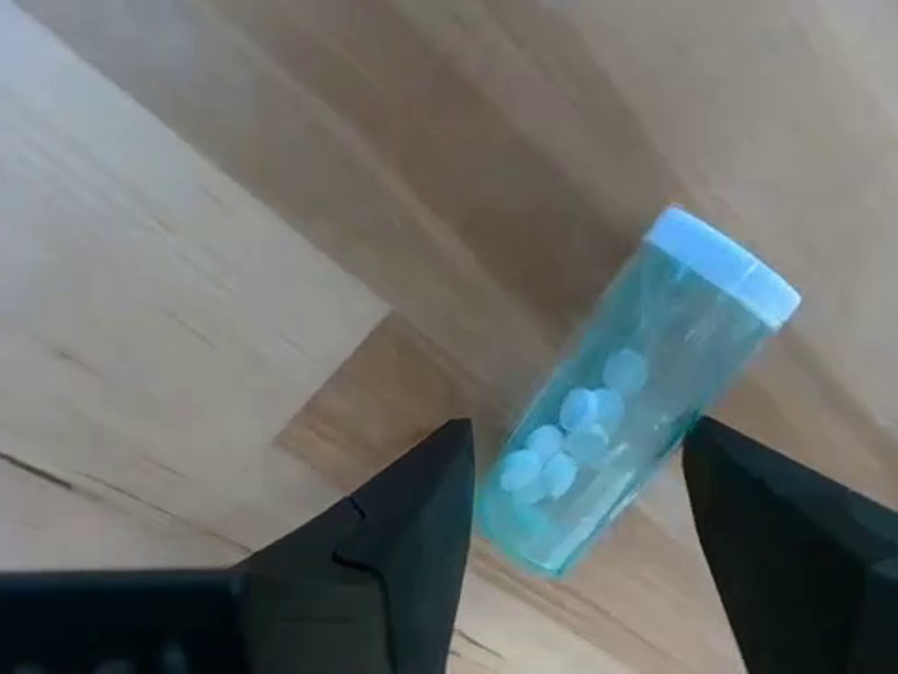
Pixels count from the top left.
TCP lateral offset to the green medicine bottle = 7 millimetres right
lens-to-green medicine bottle distance = 96 millimetres
Hand cam up/down from the gripper axis for the green medicine bottle = Up
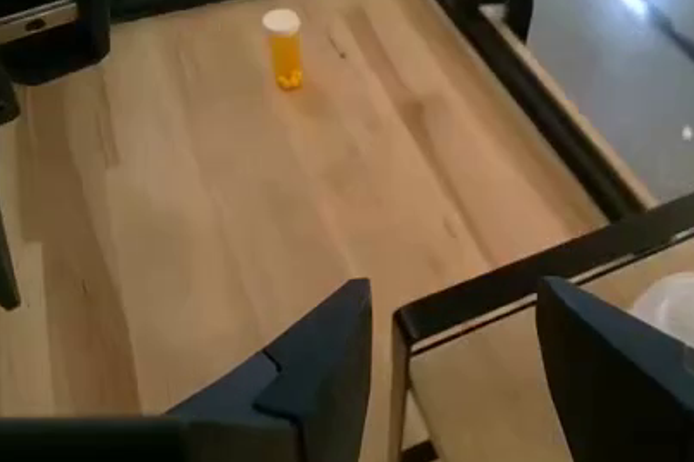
TCP lateral offset to the orange bottle = 108 millimetres left
lens-to-orange bottle distance = 425 millimetres
Hand cam up/down from the gripper axis for the orange bottle = Up
